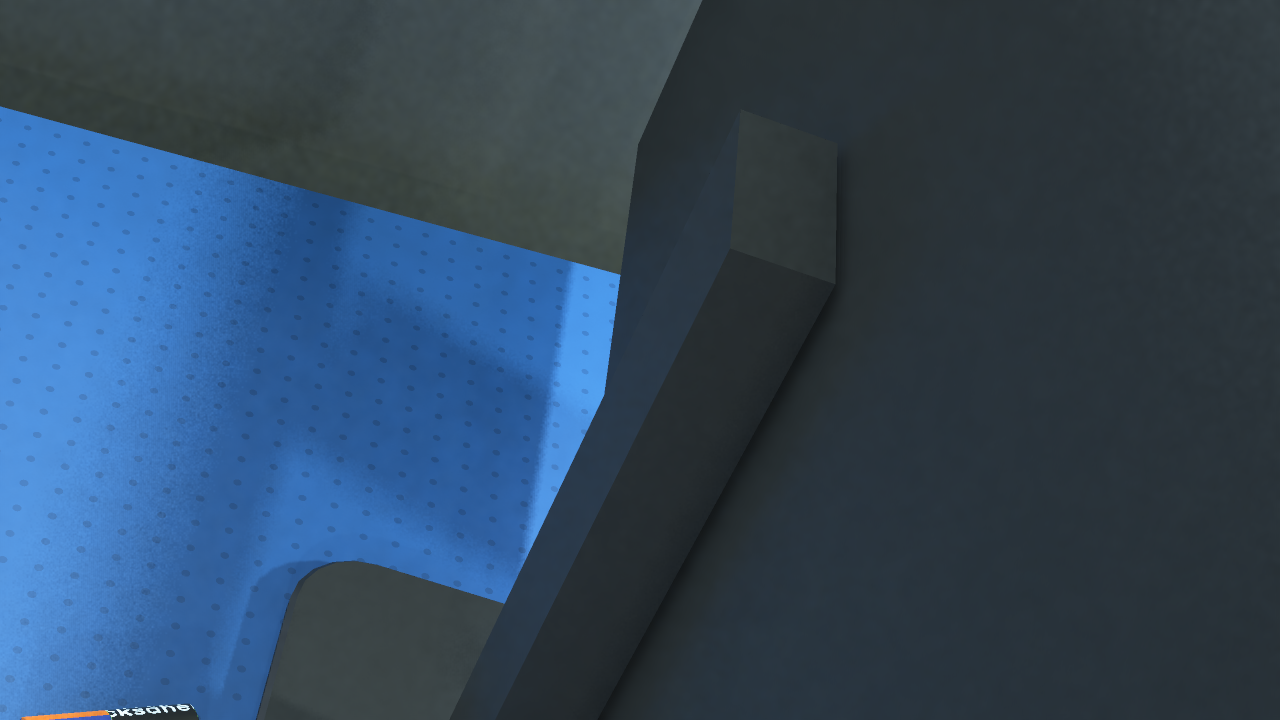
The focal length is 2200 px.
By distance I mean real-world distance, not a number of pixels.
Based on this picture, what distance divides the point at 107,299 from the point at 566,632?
317mm

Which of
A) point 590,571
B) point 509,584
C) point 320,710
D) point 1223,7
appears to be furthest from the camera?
point 509,584

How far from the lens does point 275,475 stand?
776mm

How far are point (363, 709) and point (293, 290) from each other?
20.7 cm

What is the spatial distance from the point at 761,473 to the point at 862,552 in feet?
0.316

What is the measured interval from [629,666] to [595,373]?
1.021ft

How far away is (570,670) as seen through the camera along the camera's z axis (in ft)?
1.882

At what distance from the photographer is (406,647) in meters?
0.727

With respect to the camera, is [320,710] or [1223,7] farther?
[320,710]

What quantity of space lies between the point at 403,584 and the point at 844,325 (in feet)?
1.023

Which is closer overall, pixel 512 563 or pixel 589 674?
pixel 589 674

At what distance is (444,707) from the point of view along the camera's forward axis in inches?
28.12

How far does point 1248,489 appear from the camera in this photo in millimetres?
264

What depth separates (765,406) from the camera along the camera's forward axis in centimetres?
51.0

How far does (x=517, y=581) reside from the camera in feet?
2.063

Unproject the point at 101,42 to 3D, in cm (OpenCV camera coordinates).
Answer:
(-22.5, -13.2, 91.8)

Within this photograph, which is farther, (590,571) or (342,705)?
(342,705)

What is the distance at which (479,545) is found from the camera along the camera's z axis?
786 mm

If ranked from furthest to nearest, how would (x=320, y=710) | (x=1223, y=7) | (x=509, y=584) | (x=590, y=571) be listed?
1. (x=509, y=584)
2. (x=320, y=710)
3. (x=590, y=571)
4. (x=1223, y=7)

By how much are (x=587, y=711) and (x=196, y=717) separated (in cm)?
14.1

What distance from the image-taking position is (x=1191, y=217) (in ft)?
1.010

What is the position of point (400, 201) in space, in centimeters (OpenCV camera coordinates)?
(-10.6, -7.0, 97.6)

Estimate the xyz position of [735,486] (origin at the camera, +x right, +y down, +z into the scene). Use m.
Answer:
(0.023, 0.030, 0.523)
